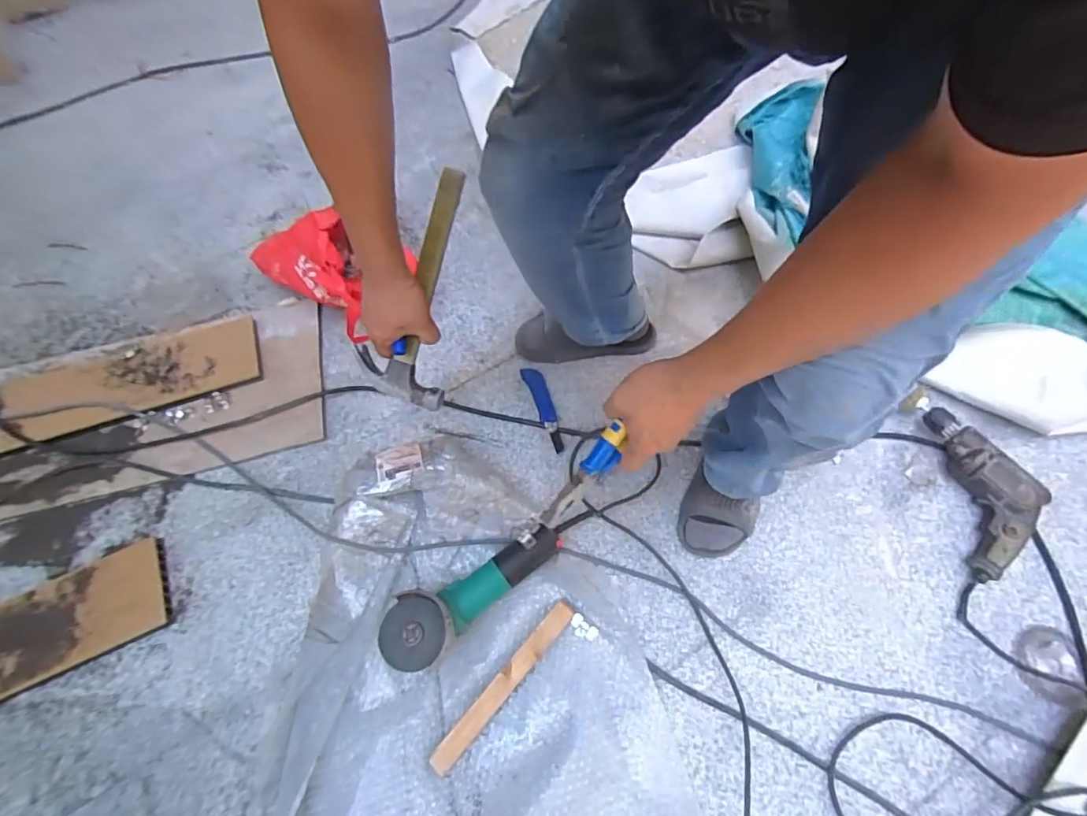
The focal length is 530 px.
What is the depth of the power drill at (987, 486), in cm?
85.8
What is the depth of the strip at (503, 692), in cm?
76.8
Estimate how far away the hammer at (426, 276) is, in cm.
66.0
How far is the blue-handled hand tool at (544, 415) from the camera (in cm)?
98.2
